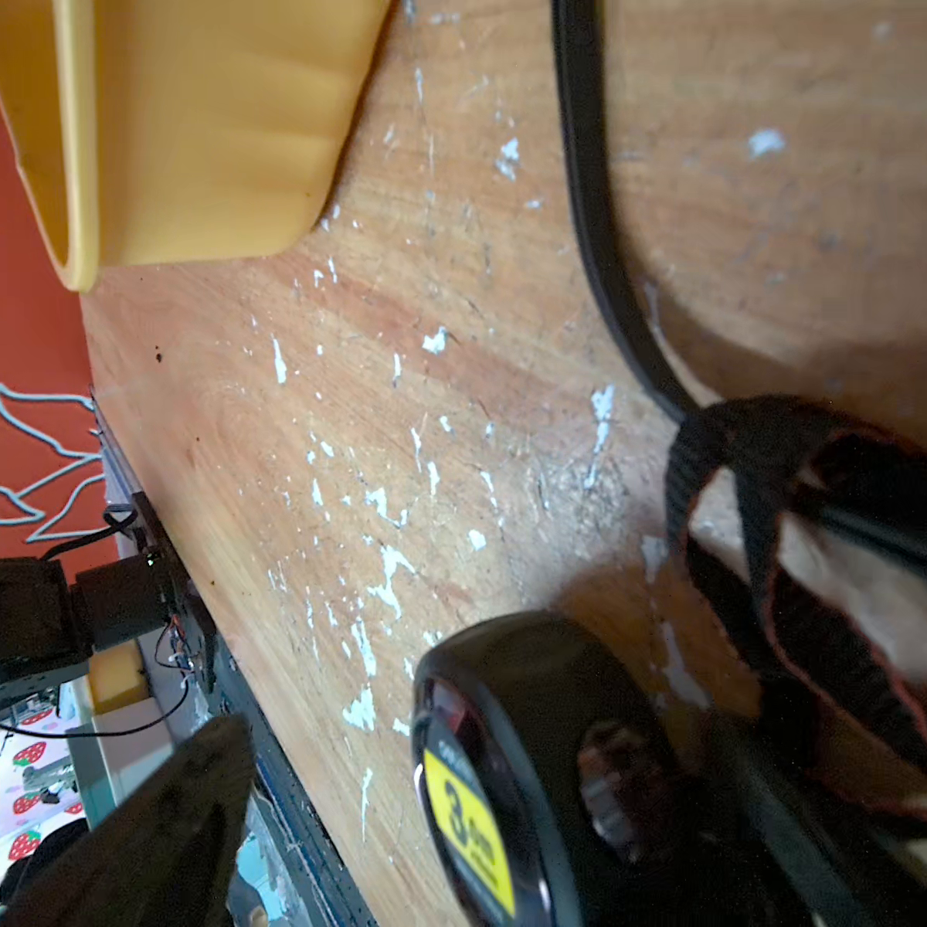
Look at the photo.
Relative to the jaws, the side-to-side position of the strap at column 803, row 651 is 4.7 centimeters right.
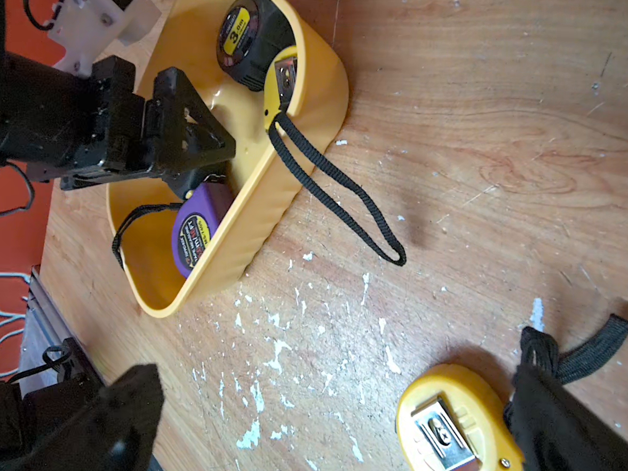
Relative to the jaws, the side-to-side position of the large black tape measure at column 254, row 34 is 6.7 centimeters left.
